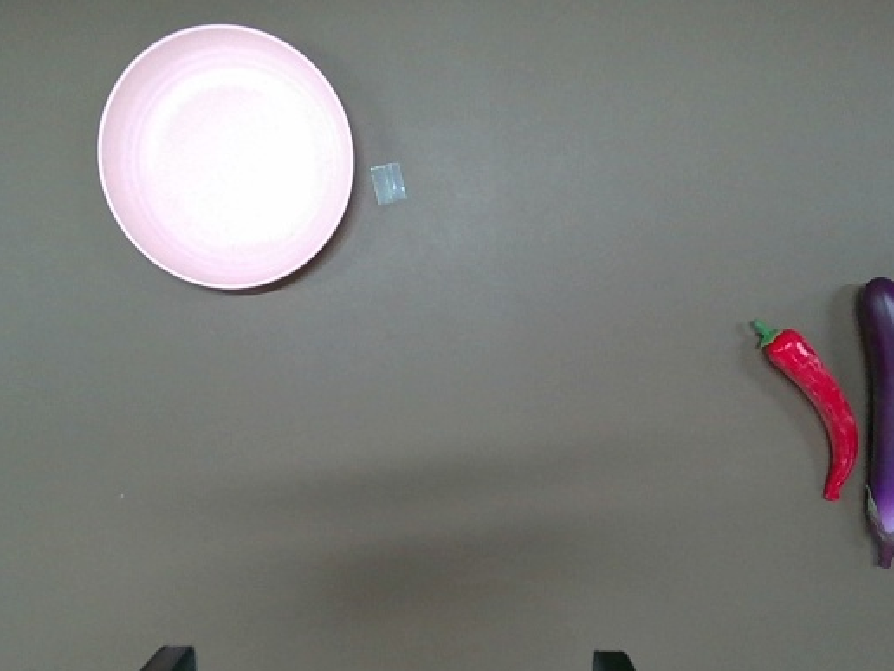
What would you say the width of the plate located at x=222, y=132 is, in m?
0.197 metres
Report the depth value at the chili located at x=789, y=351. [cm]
54.6 centimetres
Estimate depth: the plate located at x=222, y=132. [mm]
534 millimetres
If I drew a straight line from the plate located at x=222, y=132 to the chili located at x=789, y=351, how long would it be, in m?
0.491 metres
